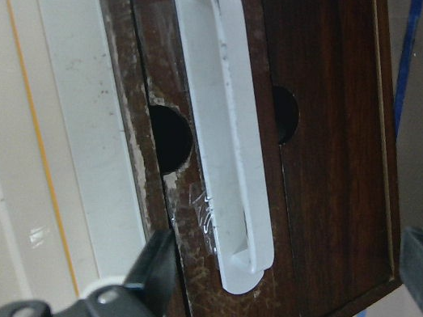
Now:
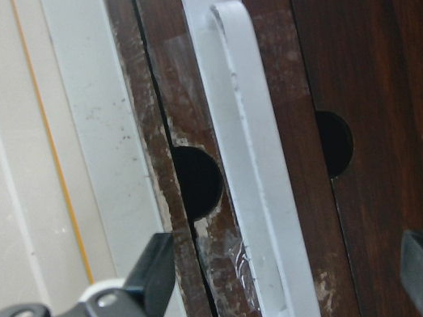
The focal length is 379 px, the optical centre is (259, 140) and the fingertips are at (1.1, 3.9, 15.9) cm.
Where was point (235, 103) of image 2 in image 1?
[221, 70]
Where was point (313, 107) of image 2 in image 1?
[271, 81]
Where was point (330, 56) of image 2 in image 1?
[287, 39]
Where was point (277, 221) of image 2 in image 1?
[248, 174]
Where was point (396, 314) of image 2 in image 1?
[319, 258]
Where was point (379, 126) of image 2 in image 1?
[319, 104]
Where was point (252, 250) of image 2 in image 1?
[215, 201]
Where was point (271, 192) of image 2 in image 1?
[246, 150]
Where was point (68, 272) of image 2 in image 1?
[38, 219]
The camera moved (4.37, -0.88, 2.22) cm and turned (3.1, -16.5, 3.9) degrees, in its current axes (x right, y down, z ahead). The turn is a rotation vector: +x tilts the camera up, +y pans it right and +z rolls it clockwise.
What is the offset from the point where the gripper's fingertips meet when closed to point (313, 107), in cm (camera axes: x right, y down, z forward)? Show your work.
Same point in image 1: (271, 81)
Lens distortion: small
With the camera's turn undone = (271, 81) rotated by (-3.1, 16.5, -3.9) degrees = (380, 95)
Shift in x = 380 - 313 = 67 px
Pixels from centre = 380 - 259 = 121 px
Depth = (focal length * move right - pixels from centre * move ahead) / shift = (379 * 4.37 - 121 * 2.22) / 67 = (1656.23 - 268.62) / 67 = 1387.61 / 67 = 20.7 cm
Right of the camera = (x - centre x) * depth / focal length = (313 - 259) * 20.7 / 379 = 2.9 cm
Down from the camera = (y - centre y) * depth / focal length = (107 - 140) * 20.7 / 379 = -1.8 cm
Offset = (right, down, depth) - fingertips = (2.9, -1.8, 20.7) - (1.1, 3.9, 15.9) = (1.8, -5.7, 4.8) cm
Is that point where the fingertips would close? no
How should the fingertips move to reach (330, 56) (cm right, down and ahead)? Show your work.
Same point in image 1: (287, 39)
Lens distortion: small
With the camera's turn undone = (287, 39) rotated by (-3.1, 16.5, -3.9) degrees = (394, 50)
Shift in x = 394 - 330 = 64 px
Pixels from centre = 394 - 259 = 135 px
Depth = (focal length * move right - pixels from centre * move ahead) / shift = (379 * 4.37 - 135 * 2.22) / 64 = (1656.23 - 299.7) / 64 = 1356.53 / 64 = 21.2 cm
Right of the camera = (x - centre x) * depth / focal length = (330 - 259) * 21.2 / 379 = 4.0 cm
Down from the camera = (y - centre y) * depth / focal length = (56 - 140) * 21.2 / 379 = -4.7 cm
Offset = (right, down, depth) - fingertips = (4.0, -4.7, 21.2) - (1.1, 3.9, 15.9) = (2.9, -8.6, 5.3) cm
Is that point where the fingertips would close? no
